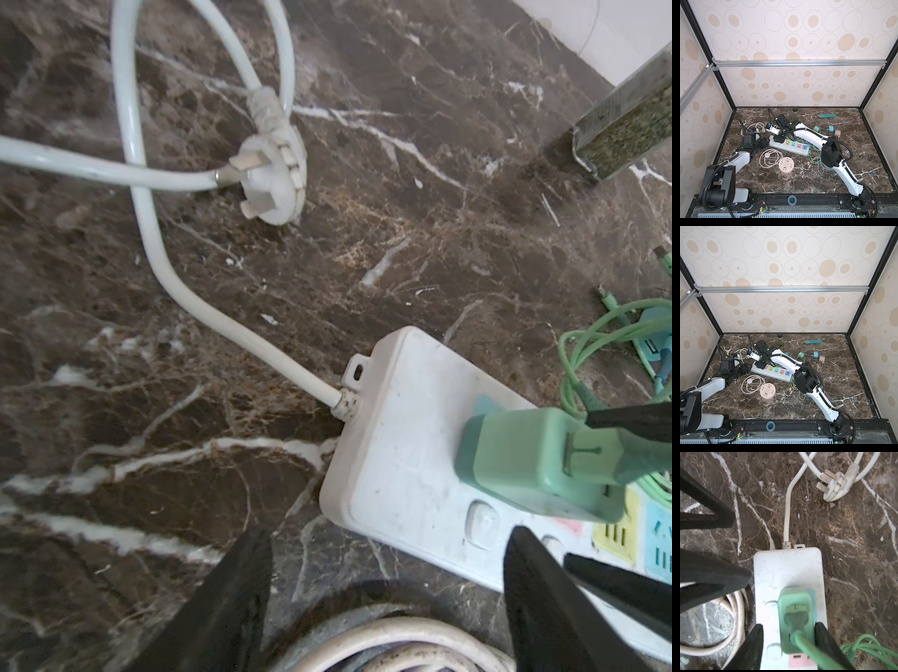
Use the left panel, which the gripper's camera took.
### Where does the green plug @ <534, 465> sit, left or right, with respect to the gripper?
right

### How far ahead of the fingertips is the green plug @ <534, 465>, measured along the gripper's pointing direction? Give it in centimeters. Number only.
2.7

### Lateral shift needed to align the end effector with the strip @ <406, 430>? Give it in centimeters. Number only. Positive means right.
1.0

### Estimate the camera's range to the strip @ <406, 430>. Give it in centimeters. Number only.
14.7

